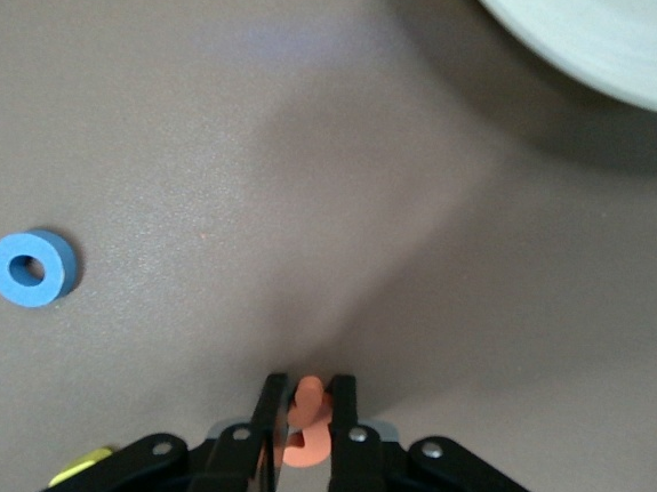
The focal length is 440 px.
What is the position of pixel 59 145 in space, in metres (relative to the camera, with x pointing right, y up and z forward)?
(-0.087, 0.033, 0.145)

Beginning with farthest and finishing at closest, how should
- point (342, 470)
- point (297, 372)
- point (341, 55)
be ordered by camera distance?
1. point (297, 372)
2. point (341, 55)
3. point (342, 470)

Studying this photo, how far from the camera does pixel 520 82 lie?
13.2 centimetres

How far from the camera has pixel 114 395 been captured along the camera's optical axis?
0.526 ft

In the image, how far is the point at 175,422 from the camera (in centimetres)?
16.1

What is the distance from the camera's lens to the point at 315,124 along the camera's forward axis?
13.9cm

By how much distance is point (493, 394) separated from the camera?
0.153 meters

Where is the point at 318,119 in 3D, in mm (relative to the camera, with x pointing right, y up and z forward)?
(-3, 40, 139)

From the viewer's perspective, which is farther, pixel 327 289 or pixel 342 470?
pixel 327 289

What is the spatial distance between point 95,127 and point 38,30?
0.033 metres

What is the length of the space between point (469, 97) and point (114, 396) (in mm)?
158

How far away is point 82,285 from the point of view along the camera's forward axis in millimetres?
153

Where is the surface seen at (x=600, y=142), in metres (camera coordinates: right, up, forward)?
(0.085, 0.032, 0.134)

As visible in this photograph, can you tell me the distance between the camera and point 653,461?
0.507 feet

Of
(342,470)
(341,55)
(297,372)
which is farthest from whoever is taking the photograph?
(297,372)

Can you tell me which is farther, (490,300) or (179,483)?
(490,300)

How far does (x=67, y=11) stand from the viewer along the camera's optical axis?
13.7 centimetres

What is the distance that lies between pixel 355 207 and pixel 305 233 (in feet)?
0.061

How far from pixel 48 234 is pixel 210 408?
0.081 m

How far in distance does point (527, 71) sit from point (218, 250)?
11.2cm

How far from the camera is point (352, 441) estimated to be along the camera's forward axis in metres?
0.115

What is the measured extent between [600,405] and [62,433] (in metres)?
0.194
